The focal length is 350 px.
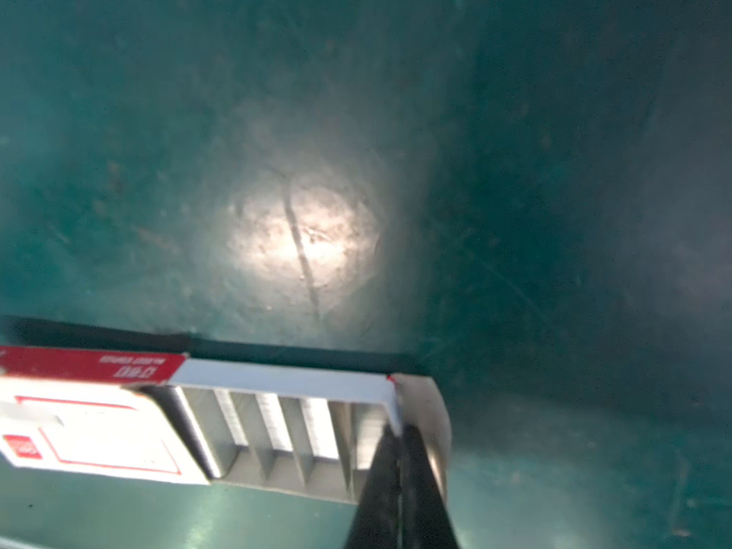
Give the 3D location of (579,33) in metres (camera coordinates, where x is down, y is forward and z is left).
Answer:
(-0.030, 0.042, -0.029)

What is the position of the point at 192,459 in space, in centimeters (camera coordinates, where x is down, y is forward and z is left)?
(4.7, 10.2, 4.7)

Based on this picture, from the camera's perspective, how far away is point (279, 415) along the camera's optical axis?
0.315 ft

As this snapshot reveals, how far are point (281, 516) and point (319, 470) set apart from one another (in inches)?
1.74

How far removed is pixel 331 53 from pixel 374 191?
0.070 ft

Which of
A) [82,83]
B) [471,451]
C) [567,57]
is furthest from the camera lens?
[471,451]

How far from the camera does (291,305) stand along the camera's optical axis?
0.263ft

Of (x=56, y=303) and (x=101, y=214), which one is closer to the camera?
(x=101, y=214)

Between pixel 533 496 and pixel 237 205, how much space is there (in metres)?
0.101

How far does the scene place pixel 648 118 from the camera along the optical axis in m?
0.045

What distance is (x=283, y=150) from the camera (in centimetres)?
6.2

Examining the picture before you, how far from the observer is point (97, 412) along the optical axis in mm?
98

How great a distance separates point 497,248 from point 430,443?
0.051m

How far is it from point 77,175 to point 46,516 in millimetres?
194

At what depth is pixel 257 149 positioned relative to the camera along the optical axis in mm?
63

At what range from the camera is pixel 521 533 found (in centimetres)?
10.4

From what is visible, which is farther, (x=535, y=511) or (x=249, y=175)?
(x=535, y=511)

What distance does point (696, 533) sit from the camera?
8.6 centimetres

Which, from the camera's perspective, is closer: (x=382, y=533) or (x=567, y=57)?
(x=567, y=57)

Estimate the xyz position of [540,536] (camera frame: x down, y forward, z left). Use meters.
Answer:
(0.071, 0.102, -0.051)

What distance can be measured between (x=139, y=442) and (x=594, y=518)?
0.123 m

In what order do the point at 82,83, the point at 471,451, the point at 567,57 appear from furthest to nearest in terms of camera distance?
the point at 471,451 → the point at 82,83 → the point at 567,57

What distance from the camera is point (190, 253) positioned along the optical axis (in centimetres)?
8.0
